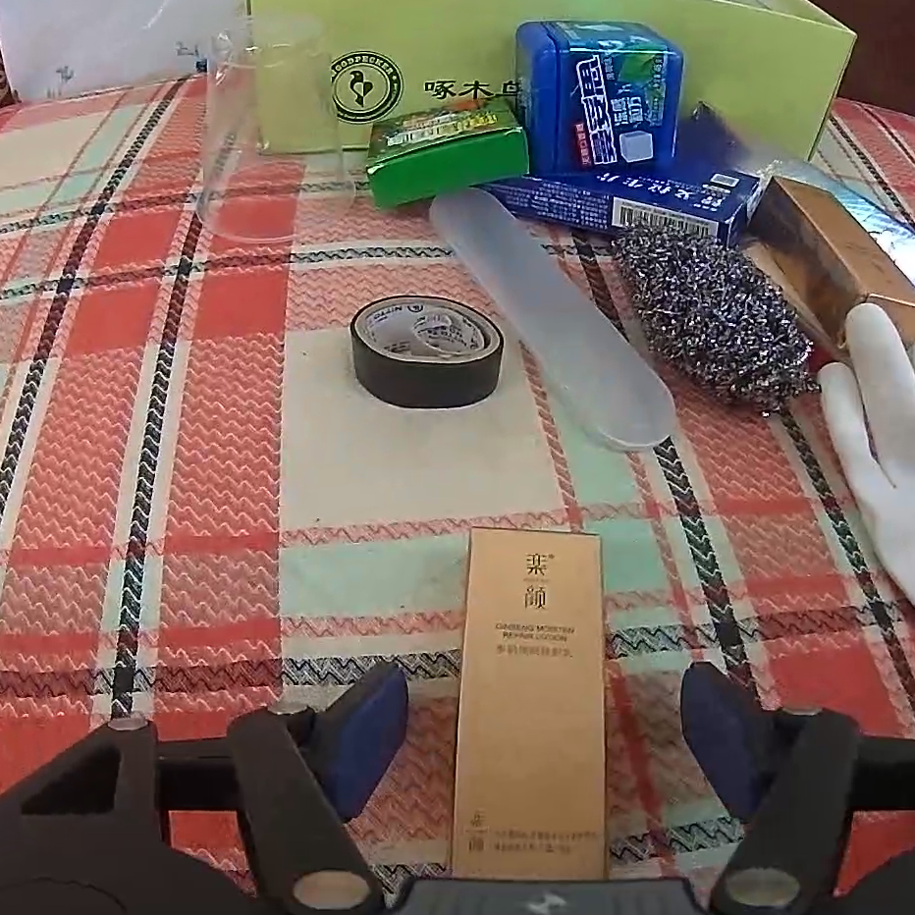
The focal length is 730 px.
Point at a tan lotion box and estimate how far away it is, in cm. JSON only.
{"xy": [533, 700], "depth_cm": 13.4}
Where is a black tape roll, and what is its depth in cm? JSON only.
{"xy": [428, 351], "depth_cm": 20.6}
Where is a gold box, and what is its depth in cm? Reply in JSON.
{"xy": [840, 258], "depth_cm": 22.0}
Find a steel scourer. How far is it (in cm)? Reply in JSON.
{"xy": [713, 312], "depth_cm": 21.9}
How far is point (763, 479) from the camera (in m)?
0.217
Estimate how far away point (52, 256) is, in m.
0.234
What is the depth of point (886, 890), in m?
0.055
